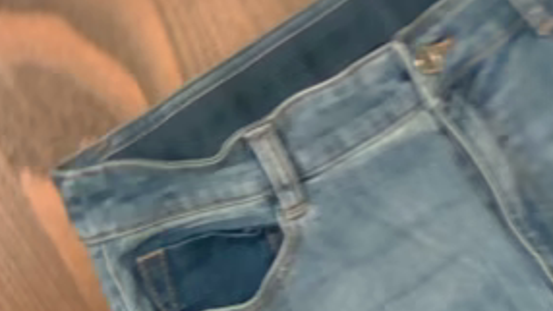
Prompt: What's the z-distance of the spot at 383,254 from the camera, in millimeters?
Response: 341 millimeters.

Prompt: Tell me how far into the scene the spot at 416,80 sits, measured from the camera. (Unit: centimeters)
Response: 34.1 centimeters.

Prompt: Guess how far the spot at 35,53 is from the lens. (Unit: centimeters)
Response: 33.6 centimeters.

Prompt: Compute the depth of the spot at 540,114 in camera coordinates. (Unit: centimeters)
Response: 34.3 centimeters.

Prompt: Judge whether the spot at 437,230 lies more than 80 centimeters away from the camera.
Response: No.

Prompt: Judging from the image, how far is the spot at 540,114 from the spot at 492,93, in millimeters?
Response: 32 millimeters.

